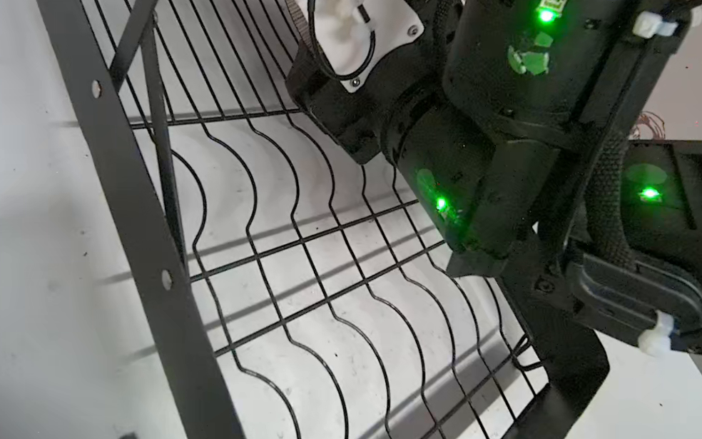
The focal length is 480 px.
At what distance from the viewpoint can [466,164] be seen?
209 mm

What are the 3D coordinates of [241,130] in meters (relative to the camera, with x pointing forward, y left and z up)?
(0.325, 0.076, 0.058)

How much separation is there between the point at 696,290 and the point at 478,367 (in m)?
0.190

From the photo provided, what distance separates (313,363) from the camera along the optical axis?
0.930 feet

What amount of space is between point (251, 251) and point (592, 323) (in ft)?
0.592

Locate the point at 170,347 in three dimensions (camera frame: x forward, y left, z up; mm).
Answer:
(207, 78, -51)

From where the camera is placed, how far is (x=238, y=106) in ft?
1.084

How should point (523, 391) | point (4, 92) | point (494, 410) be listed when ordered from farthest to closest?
point (523, 391), point (494, 410), point (4, 92)

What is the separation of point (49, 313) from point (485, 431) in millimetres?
272

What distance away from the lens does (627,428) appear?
46.7cm

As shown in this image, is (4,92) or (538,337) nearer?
(4,92)

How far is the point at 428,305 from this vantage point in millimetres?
362

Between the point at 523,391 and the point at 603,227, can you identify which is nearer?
the point at 603,227

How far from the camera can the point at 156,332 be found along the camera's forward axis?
0.701 feet

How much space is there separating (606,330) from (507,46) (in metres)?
0.117

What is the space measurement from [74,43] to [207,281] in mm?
133

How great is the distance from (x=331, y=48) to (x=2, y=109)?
0.592 feet

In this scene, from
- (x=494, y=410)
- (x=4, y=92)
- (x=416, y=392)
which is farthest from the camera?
(x=494, y=410)

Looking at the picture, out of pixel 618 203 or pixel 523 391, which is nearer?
pixel 618 203

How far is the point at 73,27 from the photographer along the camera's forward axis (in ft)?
0.735

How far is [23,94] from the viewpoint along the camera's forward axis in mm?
254

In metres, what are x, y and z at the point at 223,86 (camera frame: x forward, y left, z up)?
(0.330, 0.091, 0.089)

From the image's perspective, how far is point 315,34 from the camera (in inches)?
9.94
